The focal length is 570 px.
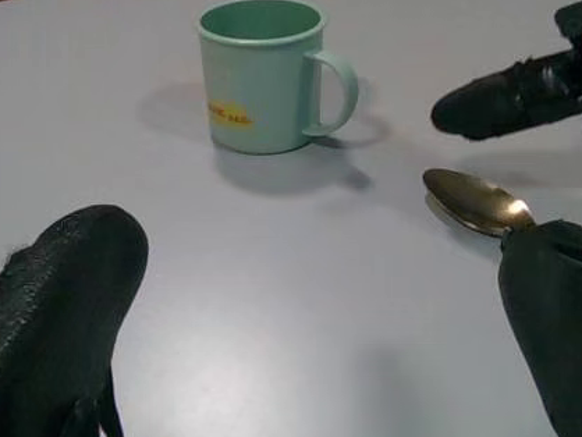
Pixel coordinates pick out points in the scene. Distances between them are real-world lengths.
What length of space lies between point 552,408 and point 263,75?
27.0 centimetres

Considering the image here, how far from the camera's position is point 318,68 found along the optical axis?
0.340m

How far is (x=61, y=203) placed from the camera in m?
0.331

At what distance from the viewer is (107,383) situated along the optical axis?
0.094 meters

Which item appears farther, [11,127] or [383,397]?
[11,127]

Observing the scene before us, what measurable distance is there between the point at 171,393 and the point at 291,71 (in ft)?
0.626

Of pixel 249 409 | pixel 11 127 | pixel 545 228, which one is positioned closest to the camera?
pixel 545 228

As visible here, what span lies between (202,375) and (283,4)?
0.813 ft

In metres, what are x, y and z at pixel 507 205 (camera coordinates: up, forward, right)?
(0.007, 0.306, 0.115)

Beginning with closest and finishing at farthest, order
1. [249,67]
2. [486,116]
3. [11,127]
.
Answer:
[486,116]
[249,67]
[11,127]

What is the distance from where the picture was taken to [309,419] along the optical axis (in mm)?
226

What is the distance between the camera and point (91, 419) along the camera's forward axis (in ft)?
0.256

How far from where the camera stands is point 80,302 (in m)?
0.075

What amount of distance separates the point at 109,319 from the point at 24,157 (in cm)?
32.2

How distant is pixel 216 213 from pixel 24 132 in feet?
0.560

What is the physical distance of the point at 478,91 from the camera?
274mm

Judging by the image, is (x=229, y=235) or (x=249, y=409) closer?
(x=249, y=409)

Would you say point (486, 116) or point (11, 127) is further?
point (11, 127)

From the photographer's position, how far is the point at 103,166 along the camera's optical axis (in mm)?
359

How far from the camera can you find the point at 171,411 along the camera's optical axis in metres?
0.229

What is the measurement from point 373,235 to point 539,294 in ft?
0.711

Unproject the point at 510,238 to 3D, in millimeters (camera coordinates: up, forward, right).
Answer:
(-4, 103, 39)

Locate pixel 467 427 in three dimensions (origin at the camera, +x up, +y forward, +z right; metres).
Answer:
(-0.080, 0.223, 0.067)
